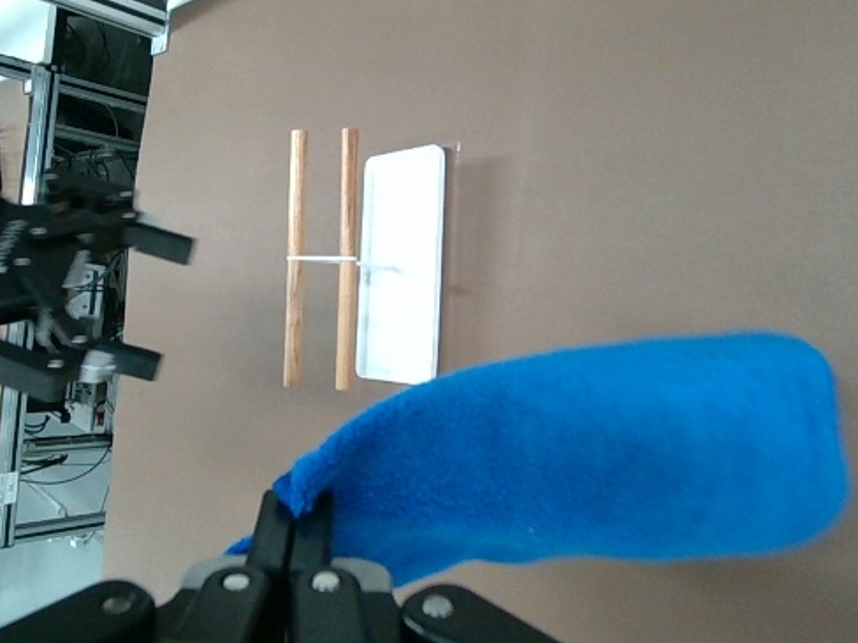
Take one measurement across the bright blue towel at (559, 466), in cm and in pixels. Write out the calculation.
True span ≈ 5.7 cm
Edges: (550, 354), (567, 555)
Apparent span = √((567 − 550)² + (555 − 354)²) = 202 px
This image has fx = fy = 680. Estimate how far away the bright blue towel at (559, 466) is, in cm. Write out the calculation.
Depth = focal length × true span ÷ apparent span = 680 × 5.7 ÷ 202 = 19.2 cm
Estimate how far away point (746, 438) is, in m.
0.224
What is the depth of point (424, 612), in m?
0.109
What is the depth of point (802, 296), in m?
0.451
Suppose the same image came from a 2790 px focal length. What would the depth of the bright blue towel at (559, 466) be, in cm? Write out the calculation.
Depth = focal length × true span ÷ apparent span = 2790 × 5.7 ÷ 202 = 78.7 cm
